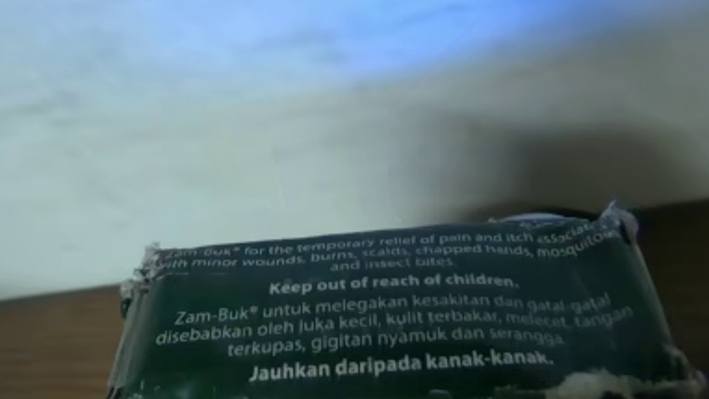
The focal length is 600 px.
Depth reading at the point at (x=433, y=169) in metres? Format: JSON
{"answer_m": 0.245}
Say how far the point at (x=336, y=314) is from the point at (x=433, y=169). In metres, please. Format: JSON
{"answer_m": 0.183}
Estimate the camera's range to the point at (x=336, y=314). In metres, please. Format: JSON
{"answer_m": 0.067}
